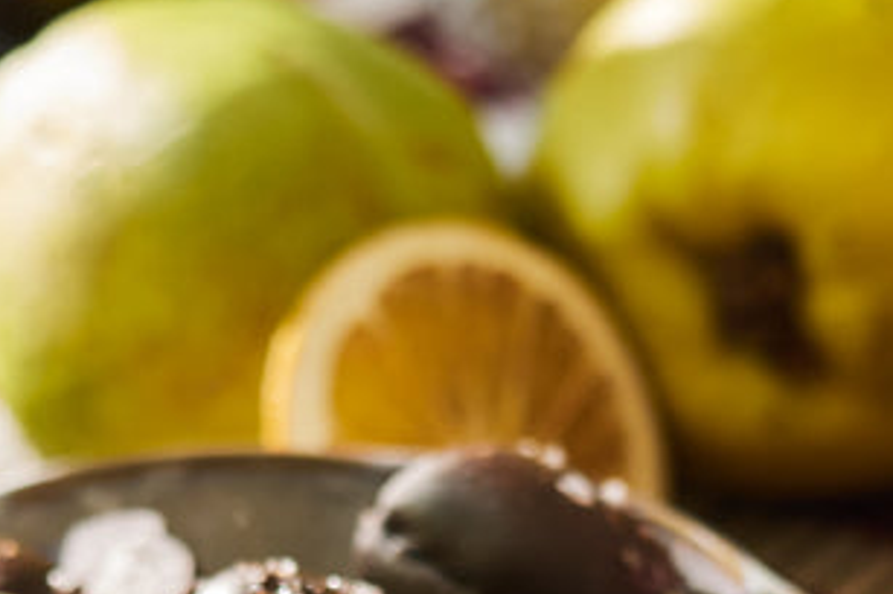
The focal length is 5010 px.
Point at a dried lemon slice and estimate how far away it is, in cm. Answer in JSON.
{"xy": [458, 356], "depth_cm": 67.1}
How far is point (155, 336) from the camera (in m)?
0.690
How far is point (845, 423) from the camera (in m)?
0.711
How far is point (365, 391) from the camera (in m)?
0.656
